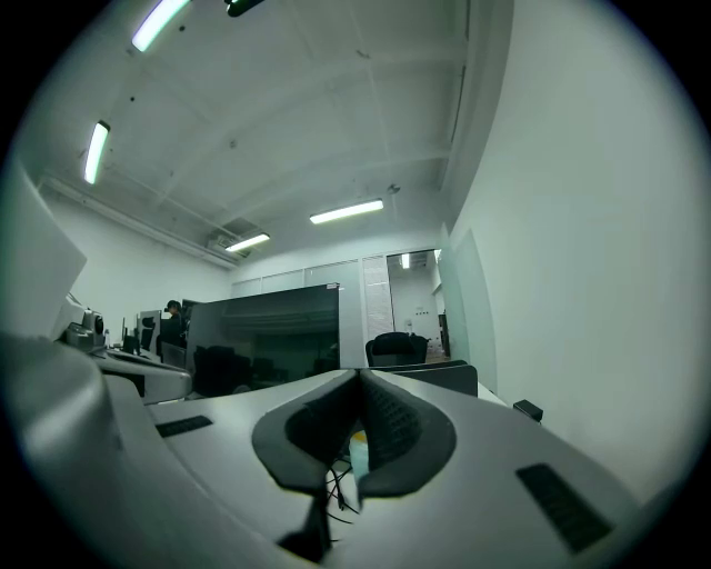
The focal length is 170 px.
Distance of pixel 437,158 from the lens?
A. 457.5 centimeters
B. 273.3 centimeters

B

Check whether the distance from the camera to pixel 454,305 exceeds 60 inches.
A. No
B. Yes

B

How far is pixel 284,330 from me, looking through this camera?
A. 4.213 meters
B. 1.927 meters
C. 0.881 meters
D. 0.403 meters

D

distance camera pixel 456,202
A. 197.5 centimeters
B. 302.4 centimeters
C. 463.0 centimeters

B

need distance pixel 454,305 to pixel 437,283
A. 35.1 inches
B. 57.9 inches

A

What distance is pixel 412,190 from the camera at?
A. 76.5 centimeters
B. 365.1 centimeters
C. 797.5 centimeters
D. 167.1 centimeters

B

